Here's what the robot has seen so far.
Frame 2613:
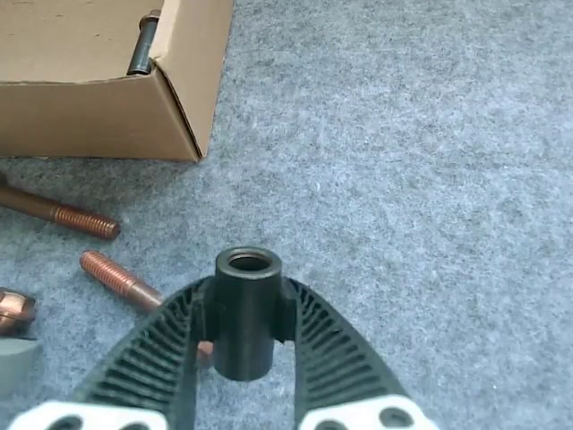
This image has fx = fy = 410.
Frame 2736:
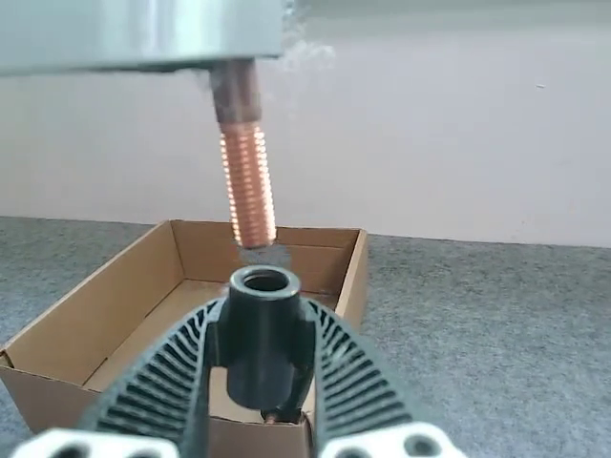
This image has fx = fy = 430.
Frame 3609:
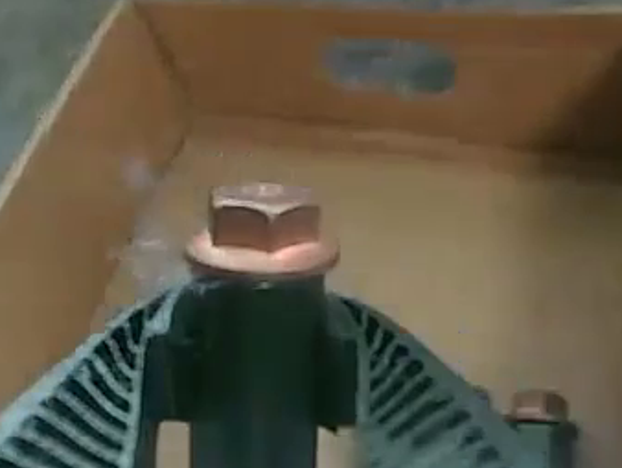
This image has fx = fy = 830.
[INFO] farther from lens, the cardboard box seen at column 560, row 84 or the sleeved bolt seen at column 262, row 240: the cardboard box
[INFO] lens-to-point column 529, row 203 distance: 29.7cm
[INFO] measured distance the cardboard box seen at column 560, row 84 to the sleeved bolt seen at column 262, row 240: 19.5cm
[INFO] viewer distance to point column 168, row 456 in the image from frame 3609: 27.6cm
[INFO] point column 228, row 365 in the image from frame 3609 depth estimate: 11.6cm
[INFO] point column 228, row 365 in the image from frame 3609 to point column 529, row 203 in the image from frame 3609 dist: 20.4cm
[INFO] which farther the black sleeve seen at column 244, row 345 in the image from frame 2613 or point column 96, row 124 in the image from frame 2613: point column 96, row 124 in the image from frame 2613
